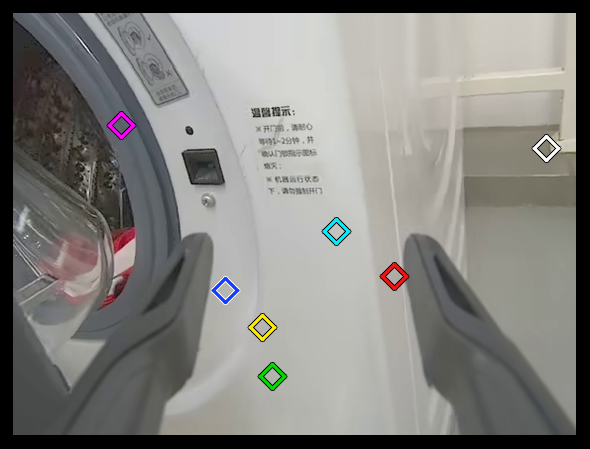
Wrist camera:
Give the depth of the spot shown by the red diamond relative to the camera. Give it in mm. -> 289
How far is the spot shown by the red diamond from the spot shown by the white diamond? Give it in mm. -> 1019
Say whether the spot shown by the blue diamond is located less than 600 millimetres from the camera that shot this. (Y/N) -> Y
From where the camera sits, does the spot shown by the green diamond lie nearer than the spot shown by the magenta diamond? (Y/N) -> N
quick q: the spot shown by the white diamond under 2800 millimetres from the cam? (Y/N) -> Y
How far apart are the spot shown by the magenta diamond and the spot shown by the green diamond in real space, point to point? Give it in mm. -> 192
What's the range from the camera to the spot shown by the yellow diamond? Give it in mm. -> 315
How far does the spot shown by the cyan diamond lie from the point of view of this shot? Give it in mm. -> 253
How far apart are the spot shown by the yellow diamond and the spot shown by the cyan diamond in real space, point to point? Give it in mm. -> 98
